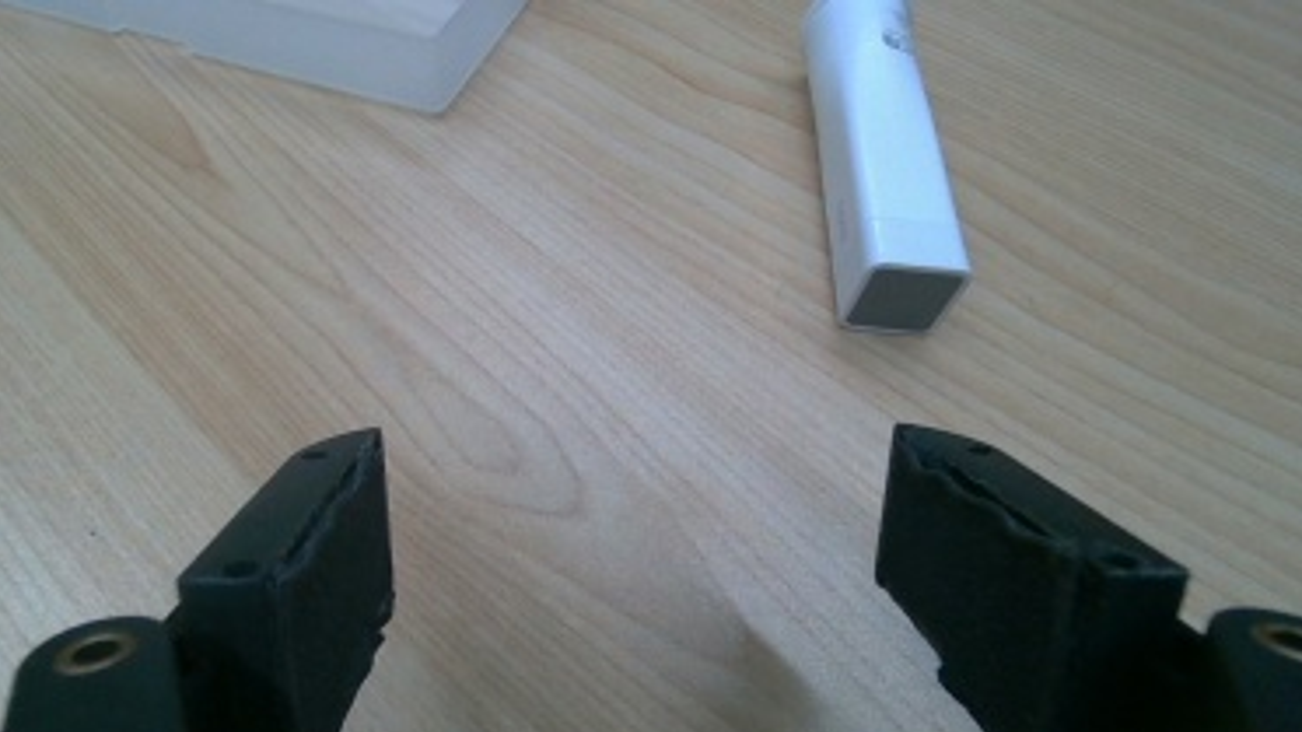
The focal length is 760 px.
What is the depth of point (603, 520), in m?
0.130
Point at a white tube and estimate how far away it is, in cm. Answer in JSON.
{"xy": [897, 253], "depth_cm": 13.8}
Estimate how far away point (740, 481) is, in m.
0.135
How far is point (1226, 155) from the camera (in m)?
0.190
